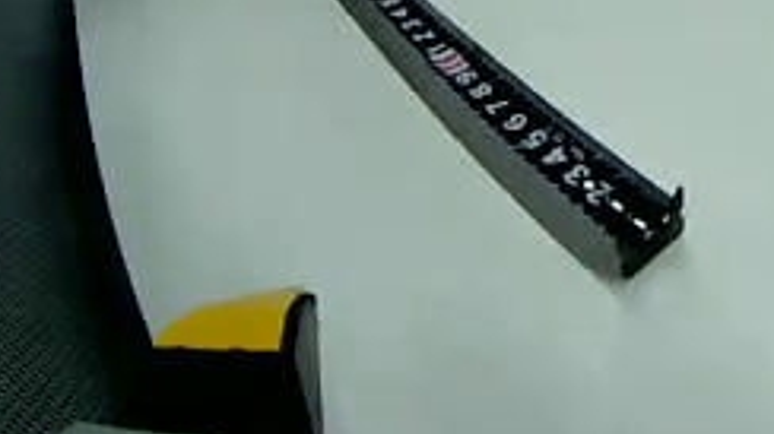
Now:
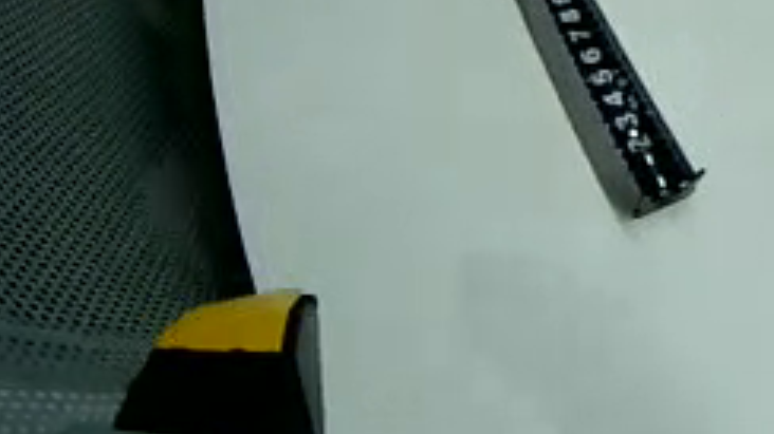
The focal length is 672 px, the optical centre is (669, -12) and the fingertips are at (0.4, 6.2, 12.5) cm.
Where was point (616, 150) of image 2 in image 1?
[576, 208]
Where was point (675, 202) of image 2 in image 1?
[666, 244]
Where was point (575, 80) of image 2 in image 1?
[506, 152]
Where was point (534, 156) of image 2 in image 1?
[486, 238]
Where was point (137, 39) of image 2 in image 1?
[68, 260]
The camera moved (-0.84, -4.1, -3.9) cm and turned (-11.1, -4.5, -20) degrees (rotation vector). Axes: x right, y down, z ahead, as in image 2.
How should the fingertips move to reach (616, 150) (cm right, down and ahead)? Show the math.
Match in image 1: (576, 208)
Lens distortion: small
With the camera's turn undone = (576, 208) rotated by (11.1, 4.5, 20) degrees = (587, 38)
Shift in y = 38 - 150 = -112 px
Pixels from centre = 38 - (-12) = 50 px
Depth = (focal length × move down - pixels from centre × move ahead) / shift = (672 × (-4.1) - 50 × (-3.9)) / (-112) = (-2755.2 - (-195)) / (-112) = -2560.2 / (-112) = 22.9 cm
Right of the camera ≈ -1.8 cm
Down from the camera ≈ 5.7 cm
From the fingertips = (right, down, depth) - fingertips = (-1.8, 5.7, 22.9) - (0.4, 6.2, 12.5) = (-2.2, -0.5, 10.4) cm
If I closed now, would that point be between the fingertips? no
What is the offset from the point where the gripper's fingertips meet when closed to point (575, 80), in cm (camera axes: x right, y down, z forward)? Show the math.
Match in image 1: (506, 152)
Lens distortion: small
With the camera's turn undone = (506, 152) rotated by (11.1, 4.5, 20) degrees = (540, -34)
Shift in y = -34 - 80 = -114 px
Pixels from centre = -34 - (-12) = -22 px
Depth = (focal length × move down - pixels from centre × move ahead) / shift = (672 × (-4.1) - (-22) × (-3.9)) / (-114) = (-2755.2 - 85.8) / (-114) = -2841 / (-114) = 24.9 cm
Right of the camera = (x - centre x) × depth / focal length = (575 - 669) × 24.9 / 672 = -3.5 cm
Down from the camera = (y - centre y) × depth / focal length = (80 - (-12)) × 24.9 / 672 = 3.4 cm
From the fingertips = (right, down, depth) - fingertips = (-3.5, 3.4, 24.9) - (0.4, 6.2, 12.5) = (-3.9, -2.8, 12.4) cm
If I closed now, would that point be between the fingertips? no
